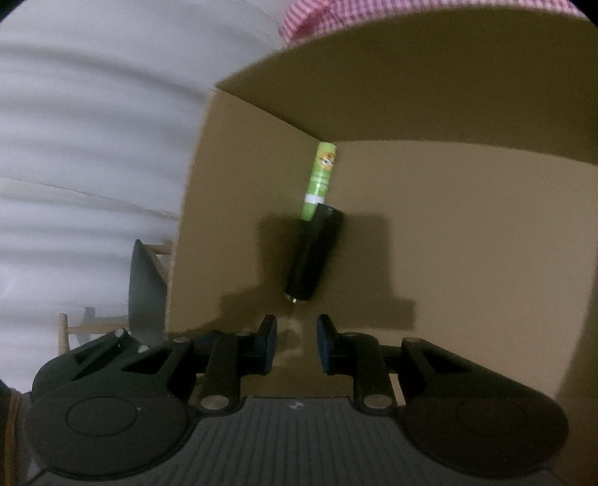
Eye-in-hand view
distance from camera to the point at 273,134: 17.9 centimetres
farther target (the point at 372,66, the point at 293,147): The point at 293,147
Euclidean the point at 305,111–the point at 273,134: 2.8 centimetres
additional distance the point at 135,101 beyond the point at 305,111: 57.5 centimetres
depth at the point at 419,208: 17.5 centimetres
range the point at 293,147 to the point at 268,172: 3.0 centimetres
the point at 268,172 z-depth: 18.5 centimetres
